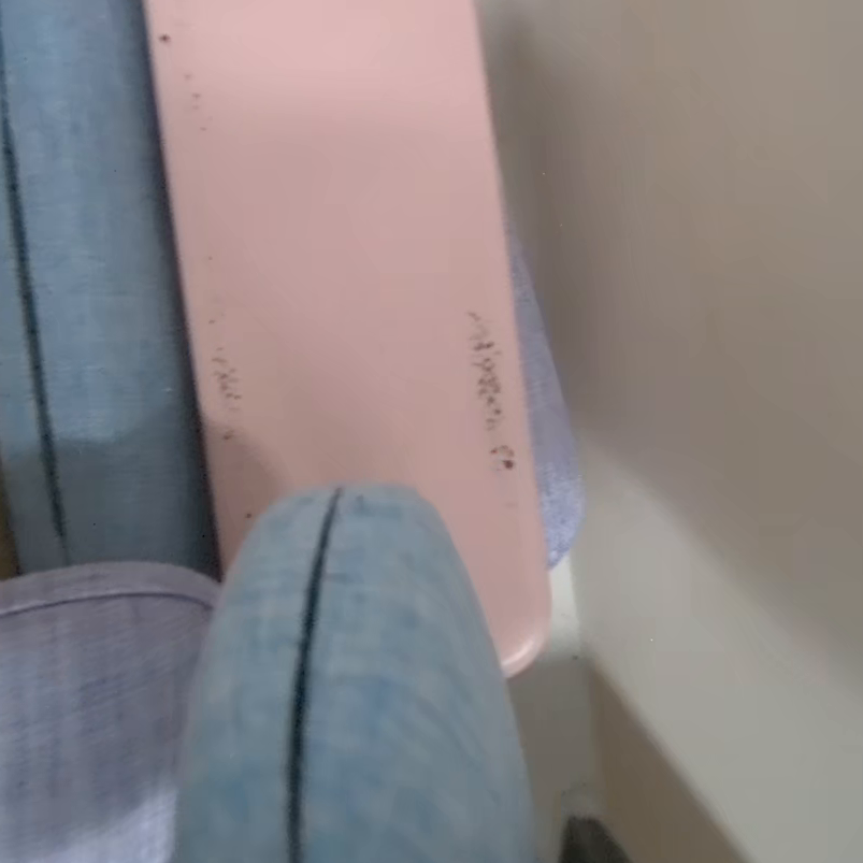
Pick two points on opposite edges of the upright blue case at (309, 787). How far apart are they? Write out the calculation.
True span ~ 3.5 cm
Edges: (178, 791), (527, 781)
Span in pixels = sqrt((527 - 178)**2 + (791 - 781)**2) = 349 px
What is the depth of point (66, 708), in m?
0.110
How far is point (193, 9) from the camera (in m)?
0.141
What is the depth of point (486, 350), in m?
0.151
